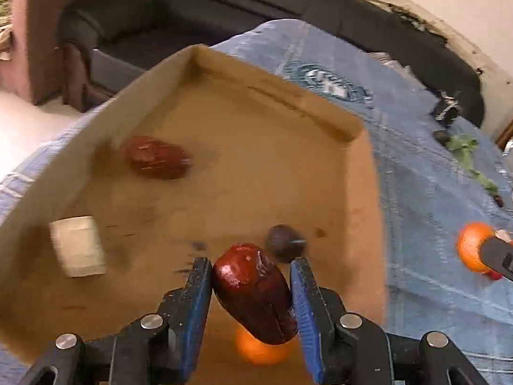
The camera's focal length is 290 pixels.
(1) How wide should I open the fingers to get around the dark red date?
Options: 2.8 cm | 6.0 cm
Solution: 2.8 cm
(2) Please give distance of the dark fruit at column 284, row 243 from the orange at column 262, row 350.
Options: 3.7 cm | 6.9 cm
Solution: 6.9 cm
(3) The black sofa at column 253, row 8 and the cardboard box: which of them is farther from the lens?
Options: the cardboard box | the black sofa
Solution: the black sofa
